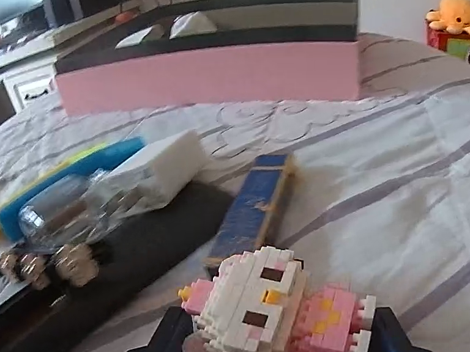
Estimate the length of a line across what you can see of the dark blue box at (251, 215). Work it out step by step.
Physical span: about 2.2 cm
Edge pixels: (231, 206), (276, 228)
Apparent span = sqrt((276 - 231)^2 + (228 - 206)^2) = 50 px
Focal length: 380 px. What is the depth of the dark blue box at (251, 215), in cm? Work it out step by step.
Depth = focal length * physical span / apparent span = 380 * 2.2 / 50 = 16.7 cm
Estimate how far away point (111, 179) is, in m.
0.17
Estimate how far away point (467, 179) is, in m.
0.18
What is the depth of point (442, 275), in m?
0.14
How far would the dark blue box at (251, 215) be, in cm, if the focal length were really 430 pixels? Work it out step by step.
Depth = focal length * physical span / apparent span = 430 * 2.2 / 50 = 18.9 cm
